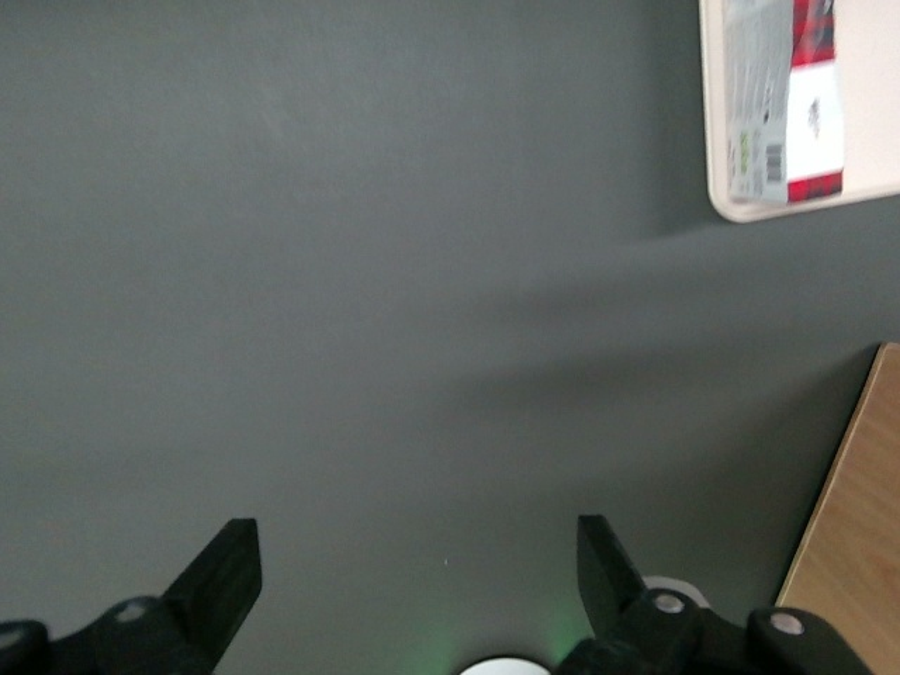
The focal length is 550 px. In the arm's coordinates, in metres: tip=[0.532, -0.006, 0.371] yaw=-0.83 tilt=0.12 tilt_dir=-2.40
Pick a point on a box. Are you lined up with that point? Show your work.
Box: pixel (791, 99)
Where the gripper would land: (438, 291)
Gap right in the picture ≈ 0.264 m
Gap up in the picture ≈ 0.154 m
Picture right, in the arm's axes = (cos(yaw), sin(yaw)) = (cos(-0.83), sin(-0.83)) = (0.675, -0.738)
Picture up, in the arm's axes = (-sin(yaw), cos(yaw)) = (0.738, 0.675)
Move = gap right × picture right + gap up × picture up = 0.264 × (0.675, -0.738) + 0.154 × (0.738, 0.675) = (0.292, -0.091) m
New position = tip + move = (0.532, -0.006) + (0.292, -0.091) = (0.824, -0.097) m
Length of the move = √(0.292² + (-0.091)²) = 0.306 m
Lined up (within 0.02 m)? 0.306 ≥ 0.02, so no
